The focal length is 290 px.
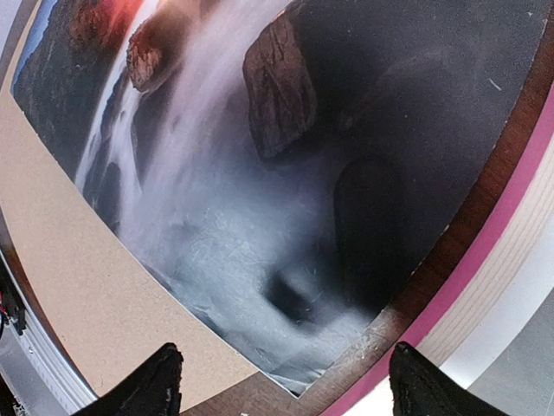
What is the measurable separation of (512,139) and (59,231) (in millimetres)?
281

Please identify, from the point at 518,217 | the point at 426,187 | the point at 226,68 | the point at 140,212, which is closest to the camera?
the point at 518,217

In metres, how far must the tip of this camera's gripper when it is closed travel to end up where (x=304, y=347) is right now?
0.03

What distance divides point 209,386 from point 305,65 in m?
0.17

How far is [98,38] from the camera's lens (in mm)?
148

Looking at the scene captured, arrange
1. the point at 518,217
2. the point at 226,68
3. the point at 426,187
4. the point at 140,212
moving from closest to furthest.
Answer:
1. the point at 518,217
2. the point at 426,187
3. the point at 226,68
4. the point at 140,212

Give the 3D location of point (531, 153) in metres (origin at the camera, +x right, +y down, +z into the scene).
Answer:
(0.092, -0.019, 0.079)

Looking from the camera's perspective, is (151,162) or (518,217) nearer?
(518,217)

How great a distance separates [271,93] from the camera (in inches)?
4.45

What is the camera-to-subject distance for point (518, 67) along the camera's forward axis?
0.08 m

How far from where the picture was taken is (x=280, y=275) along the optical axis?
120 millimetres

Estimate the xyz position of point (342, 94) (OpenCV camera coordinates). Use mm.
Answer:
(23, -42, 104)

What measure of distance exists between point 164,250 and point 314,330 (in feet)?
0.27

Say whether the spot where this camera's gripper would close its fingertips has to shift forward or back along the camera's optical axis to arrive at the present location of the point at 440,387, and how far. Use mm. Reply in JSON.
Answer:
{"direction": "back", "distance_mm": 33}

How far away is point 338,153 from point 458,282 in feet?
0.22

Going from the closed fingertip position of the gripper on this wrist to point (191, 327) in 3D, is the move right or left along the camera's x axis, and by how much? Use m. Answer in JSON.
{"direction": "left", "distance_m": 0.049}

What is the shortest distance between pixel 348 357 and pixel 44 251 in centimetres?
25.2

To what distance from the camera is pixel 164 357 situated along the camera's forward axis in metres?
0.08

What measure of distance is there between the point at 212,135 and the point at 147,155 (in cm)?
4.1

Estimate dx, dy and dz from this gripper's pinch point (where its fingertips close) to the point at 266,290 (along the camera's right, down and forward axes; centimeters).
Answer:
(-0.8, -1.8, 3.1)

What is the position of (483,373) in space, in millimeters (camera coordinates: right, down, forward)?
(92, 76, 96)

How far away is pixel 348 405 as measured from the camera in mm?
107

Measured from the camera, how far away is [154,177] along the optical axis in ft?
0.45

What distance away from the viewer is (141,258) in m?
0.15

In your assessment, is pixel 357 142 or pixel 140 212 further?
pixel 140 212

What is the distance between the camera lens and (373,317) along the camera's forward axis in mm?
109
